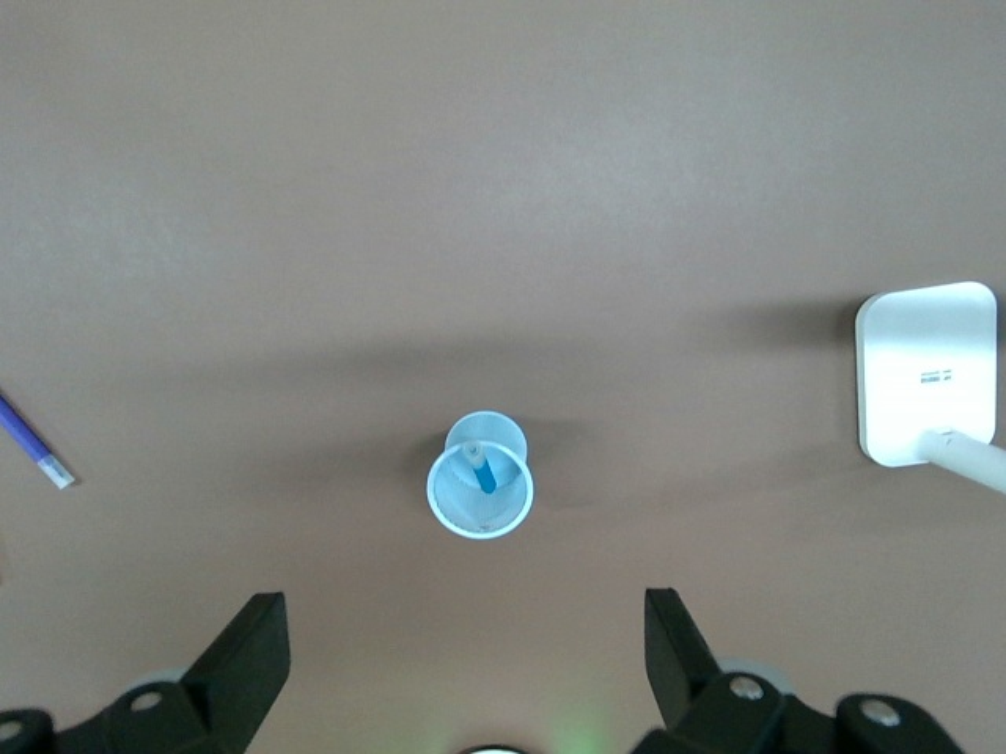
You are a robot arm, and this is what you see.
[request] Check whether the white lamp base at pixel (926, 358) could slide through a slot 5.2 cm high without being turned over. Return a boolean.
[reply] true
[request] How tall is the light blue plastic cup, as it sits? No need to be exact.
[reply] 10 cm
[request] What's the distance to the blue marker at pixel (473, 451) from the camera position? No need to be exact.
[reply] 56 cm
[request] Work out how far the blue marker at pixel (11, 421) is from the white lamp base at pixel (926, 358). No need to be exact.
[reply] 89 cm
